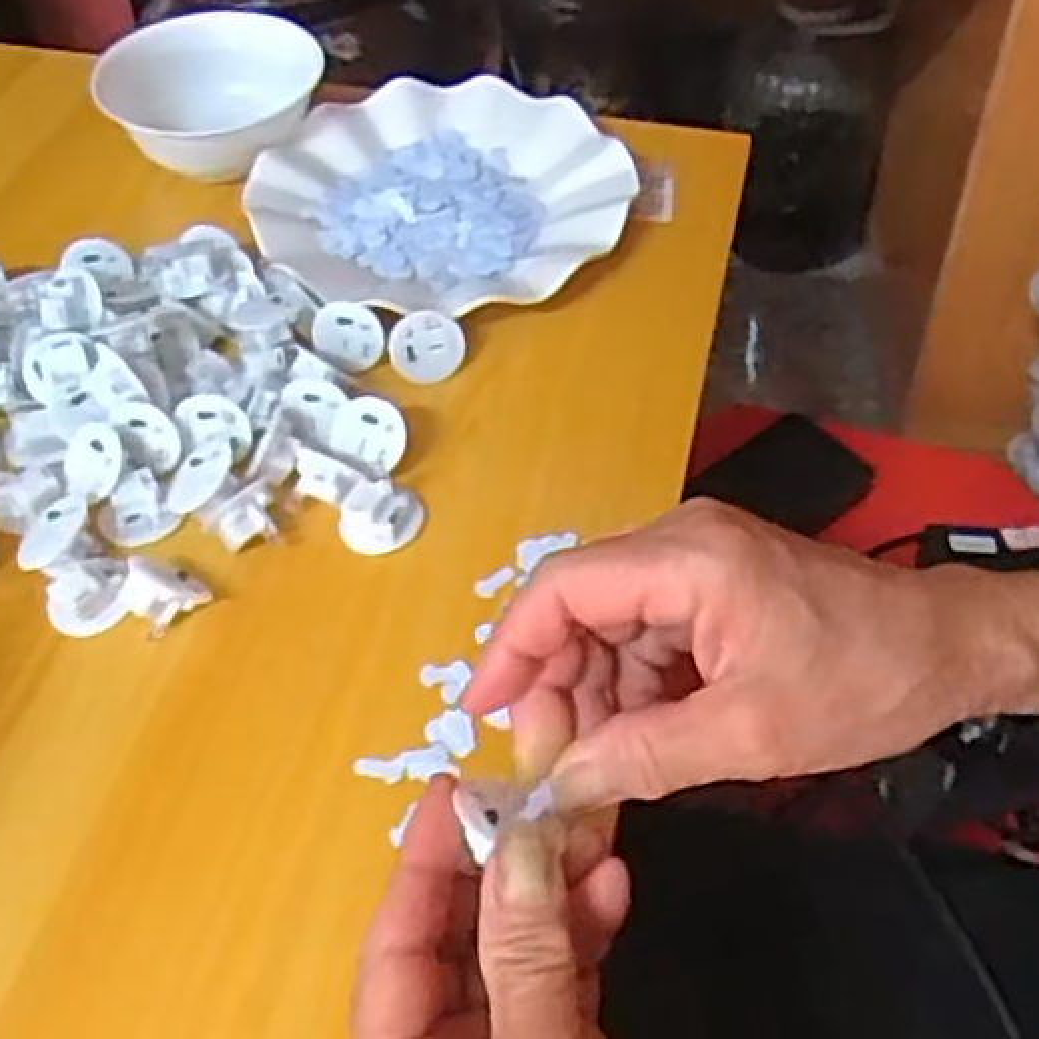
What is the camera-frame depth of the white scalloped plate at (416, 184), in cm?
61.7
